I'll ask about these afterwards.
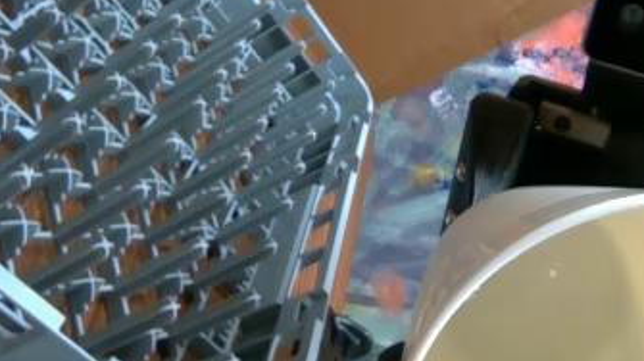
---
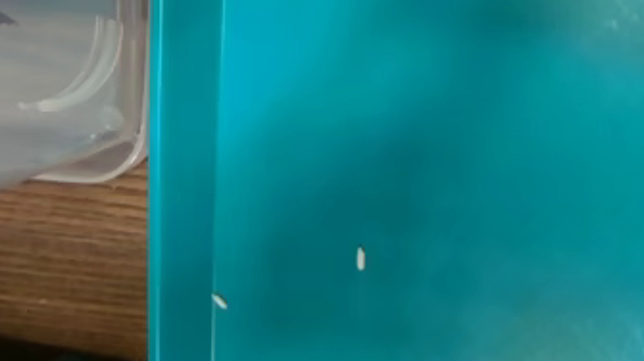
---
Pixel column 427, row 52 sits 17 cm from the camera.
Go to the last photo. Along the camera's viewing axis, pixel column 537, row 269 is 17 cm out.
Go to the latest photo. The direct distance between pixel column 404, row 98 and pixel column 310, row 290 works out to 7 cm.
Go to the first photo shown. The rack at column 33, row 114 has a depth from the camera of 45 cm.
